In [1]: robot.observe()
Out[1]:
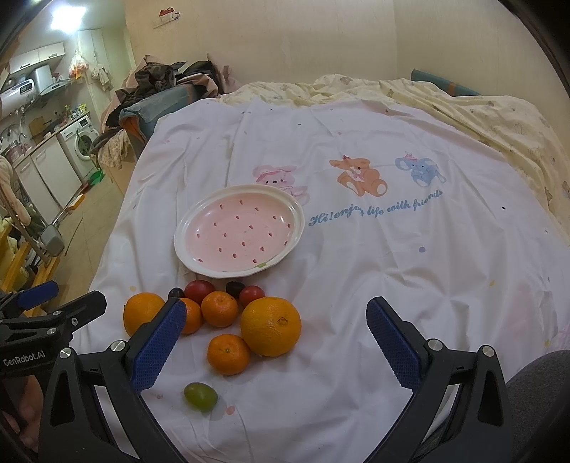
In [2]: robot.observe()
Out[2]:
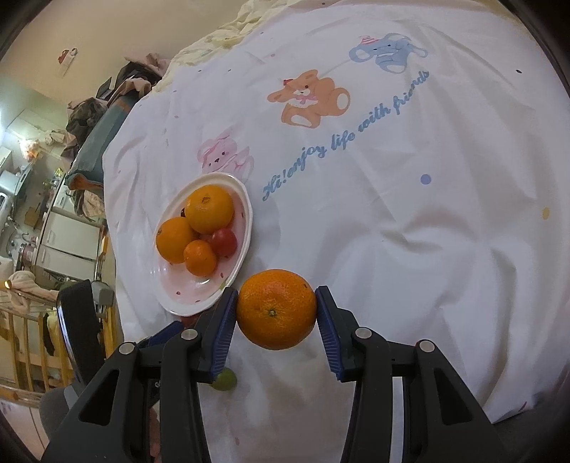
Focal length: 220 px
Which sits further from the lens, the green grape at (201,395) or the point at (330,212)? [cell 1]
The point at (330,212), by depth.

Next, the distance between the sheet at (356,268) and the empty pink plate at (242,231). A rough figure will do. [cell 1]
7 inches

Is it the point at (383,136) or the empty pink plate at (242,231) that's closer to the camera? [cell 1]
It looks like the empty pink plate at (242,231) is nearer.

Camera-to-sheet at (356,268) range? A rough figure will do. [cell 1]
10 inches, roughly.

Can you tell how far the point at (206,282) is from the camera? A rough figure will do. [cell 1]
About 10 inches from the camera.

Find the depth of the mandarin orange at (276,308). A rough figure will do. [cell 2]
Maybe 4 inches.

